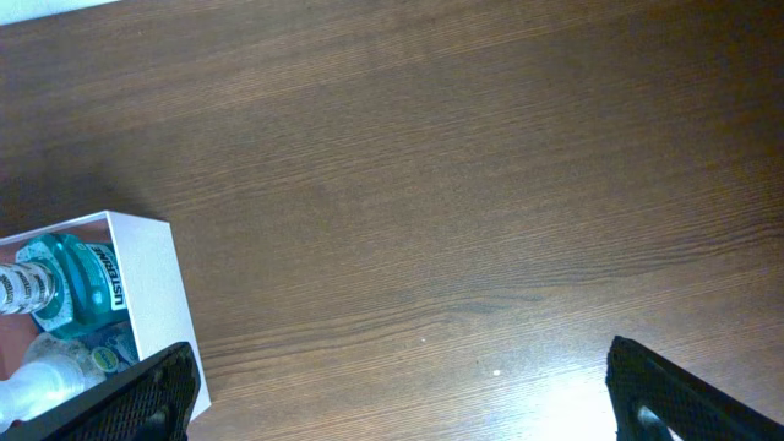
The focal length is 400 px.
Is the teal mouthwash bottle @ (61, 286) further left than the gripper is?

Yes.

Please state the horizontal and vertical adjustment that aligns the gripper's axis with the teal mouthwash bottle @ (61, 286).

23.1 centimeters to the left / 8.7 centimeters down.

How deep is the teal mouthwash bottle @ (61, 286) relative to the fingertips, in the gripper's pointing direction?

About 15.9 centimeters.

